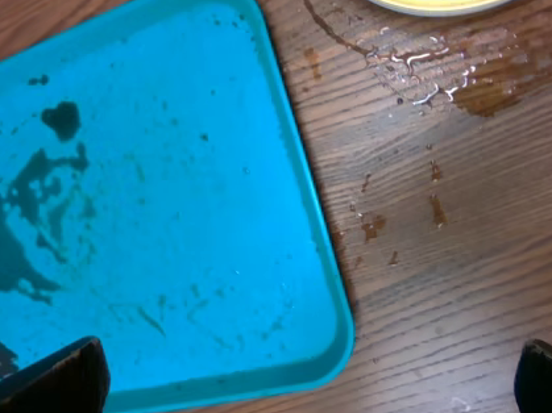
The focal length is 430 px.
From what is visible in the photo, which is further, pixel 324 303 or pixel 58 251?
pixel 58 251

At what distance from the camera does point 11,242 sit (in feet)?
1.278

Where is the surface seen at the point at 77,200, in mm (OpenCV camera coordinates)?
(-162, -5, 362)

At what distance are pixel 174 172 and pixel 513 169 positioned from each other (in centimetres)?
23.8

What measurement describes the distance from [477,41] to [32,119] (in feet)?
1.128

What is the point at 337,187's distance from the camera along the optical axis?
0.970ft

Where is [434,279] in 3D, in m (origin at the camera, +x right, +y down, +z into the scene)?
(0.108, 0.050, 0.283)

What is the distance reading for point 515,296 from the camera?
0.268m

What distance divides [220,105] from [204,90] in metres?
0.017

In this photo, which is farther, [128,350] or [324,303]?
[128,350]

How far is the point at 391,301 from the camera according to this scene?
0.295 m

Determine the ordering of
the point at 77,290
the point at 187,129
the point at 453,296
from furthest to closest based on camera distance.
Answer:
the point at 77,290 → the point at 187,129 → the point at 453,296

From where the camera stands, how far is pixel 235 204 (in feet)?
1.048

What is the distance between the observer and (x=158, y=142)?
33.2cm

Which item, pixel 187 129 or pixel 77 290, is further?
pixel 77 290

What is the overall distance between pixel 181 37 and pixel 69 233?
0.611 ft

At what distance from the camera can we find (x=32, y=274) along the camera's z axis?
1.270 feet

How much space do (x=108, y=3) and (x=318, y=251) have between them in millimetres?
246

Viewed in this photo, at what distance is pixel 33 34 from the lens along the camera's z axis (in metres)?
0.357

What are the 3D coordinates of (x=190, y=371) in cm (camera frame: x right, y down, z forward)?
(-6.8, 13.3, 35.0)

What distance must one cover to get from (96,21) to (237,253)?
0.200 metres

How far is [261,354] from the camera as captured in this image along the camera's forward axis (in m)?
0.328

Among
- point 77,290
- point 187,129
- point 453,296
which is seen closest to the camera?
point 453,296
